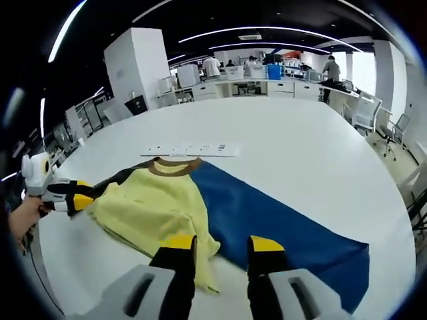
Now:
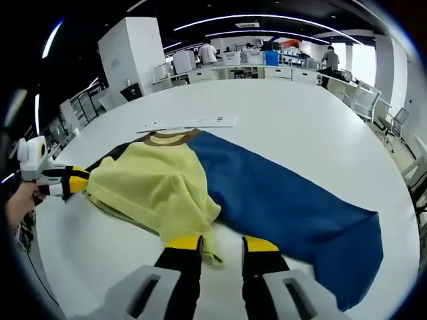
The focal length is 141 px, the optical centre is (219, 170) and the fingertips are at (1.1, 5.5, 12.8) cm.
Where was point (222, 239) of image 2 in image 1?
[221, 271]
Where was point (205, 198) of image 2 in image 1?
[207, 236]
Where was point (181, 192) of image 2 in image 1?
[184, 227]
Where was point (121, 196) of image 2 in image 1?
[126, 224]
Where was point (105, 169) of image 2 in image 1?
[111, 198]
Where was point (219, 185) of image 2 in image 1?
[219, 221]
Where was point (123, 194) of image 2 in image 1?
[128, 223]
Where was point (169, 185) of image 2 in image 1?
[172, 218]
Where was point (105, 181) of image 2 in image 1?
[111, 209]
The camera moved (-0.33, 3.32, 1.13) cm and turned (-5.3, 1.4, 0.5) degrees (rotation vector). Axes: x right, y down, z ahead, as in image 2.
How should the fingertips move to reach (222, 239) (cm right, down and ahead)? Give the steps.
In image 1: (221, 271)
Lens distortion: too large to triangulate
Depth by eye ≈ 12.9 cm
Right of the camera ≈ 0.3 cm
Down from the camera ≈ 6.9 cm
Offset = (right, down, depth) - fingertips = (0.3, 6.9, 12.9) - (1.1, 5.5, 12.8) = (-0.8, 1.4, 0.1) cm
Between the fingers? maybe
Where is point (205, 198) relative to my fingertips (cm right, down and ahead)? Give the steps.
In image 1: (207, 236)
Lens distortion: too large to triangulate
Depth by eye ≈ 14.7 cm
Right of the camera = (x - centre x) * depth / focal length = (205 - 219) * 14.7 / 141 = -1.5 cm
Down from the camera = (y - centre y) * depth / focal length = (198 - 170) * 14.7 / 141 = 2.9 cm
Offset = (right, down, depth) - fingertips = (-1.5, 2.9, 14.7) - (1.1, 5.5, 12.8) = (-2.6, -2.6, 1.9) cm
Between the fingers? no
